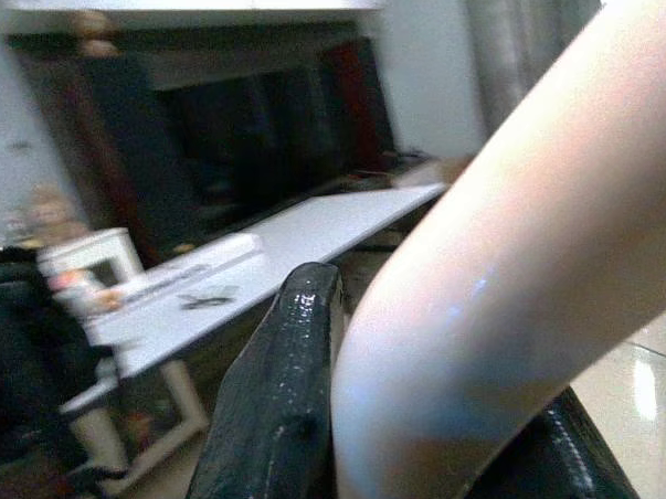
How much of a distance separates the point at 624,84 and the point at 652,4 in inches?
0.42

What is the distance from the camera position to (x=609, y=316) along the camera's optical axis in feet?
0.201

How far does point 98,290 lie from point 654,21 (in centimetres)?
93.2

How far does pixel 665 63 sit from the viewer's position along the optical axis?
5.2 centimetres

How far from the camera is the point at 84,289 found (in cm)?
81.6

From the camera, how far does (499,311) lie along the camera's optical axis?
0.062 m

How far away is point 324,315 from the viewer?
7.3 centimetres

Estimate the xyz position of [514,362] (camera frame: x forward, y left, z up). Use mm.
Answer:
(63, -26, -16)

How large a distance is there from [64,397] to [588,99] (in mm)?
807

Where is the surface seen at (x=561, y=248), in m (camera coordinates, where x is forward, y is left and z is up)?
(0.058, -0.030, 0.000)

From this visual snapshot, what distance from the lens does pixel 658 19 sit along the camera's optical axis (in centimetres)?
5.5

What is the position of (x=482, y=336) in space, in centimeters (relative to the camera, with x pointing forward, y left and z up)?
(6.3, -2.1, -1.2)

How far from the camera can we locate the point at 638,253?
0.183 ft

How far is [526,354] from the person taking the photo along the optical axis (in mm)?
63

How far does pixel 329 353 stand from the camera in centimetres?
6.7
